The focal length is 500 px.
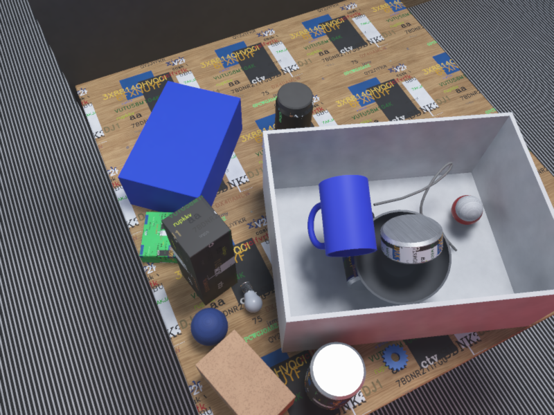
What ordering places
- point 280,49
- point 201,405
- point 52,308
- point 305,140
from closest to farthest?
point 201,405, point 305,140, point 280,49, point 52,308

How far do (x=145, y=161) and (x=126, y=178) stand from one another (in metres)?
0.043

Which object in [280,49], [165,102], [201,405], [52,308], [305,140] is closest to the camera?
[201,405]

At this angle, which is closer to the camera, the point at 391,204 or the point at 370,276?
the point at 370,276

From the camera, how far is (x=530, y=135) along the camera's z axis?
6.776 feet

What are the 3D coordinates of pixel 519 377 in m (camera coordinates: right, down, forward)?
(0.776, 0.543, 1.596)

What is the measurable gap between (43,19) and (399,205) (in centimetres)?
71.0

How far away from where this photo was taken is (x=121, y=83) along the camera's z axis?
1.030 metres

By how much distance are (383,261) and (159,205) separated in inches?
15.30

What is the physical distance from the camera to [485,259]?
0.855 meters

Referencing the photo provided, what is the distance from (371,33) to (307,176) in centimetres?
43.5

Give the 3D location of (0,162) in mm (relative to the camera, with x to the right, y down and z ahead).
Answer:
(-1074, -173, 1939)

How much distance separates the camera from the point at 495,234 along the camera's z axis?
871 mm

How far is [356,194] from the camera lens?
0.688 m

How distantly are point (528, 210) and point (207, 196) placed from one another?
1.676 feet

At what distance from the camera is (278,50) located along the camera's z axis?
1085 mm

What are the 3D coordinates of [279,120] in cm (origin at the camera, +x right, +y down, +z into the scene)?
(0.4, -15.2, 87.1)

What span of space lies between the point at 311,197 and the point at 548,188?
44.5cm

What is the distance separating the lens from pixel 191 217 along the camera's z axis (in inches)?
26.06

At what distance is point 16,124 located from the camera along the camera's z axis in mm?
2029

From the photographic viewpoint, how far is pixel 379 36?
111.4 centimetres

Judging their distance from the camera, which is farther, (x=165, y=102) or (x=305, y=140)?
(x=165, y=102)
